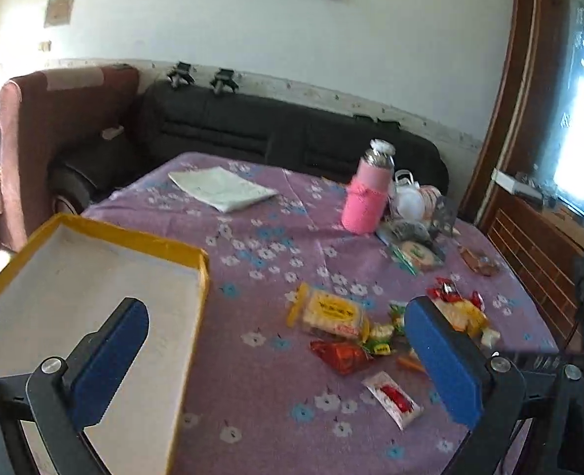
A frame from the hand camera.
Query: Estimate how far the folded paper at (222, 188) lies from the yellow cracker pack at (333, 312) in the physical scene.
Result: 39.7 centimetres.
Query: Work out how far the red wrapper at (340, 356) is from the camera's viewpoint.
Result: 30.1 centimetres.
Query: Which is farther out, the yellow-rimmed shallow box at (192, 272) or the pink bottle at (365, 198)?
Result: The pink bottle.
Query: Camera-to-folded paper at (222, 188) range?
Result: 64.9 centimetres.
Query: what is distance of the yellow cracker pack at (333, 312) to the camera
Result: 37.4 centimetres.
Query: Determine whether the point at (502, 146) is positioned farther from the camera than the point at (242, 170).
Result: Yes.
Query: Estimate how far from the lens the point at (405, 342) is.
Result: 37.8 centimetres.
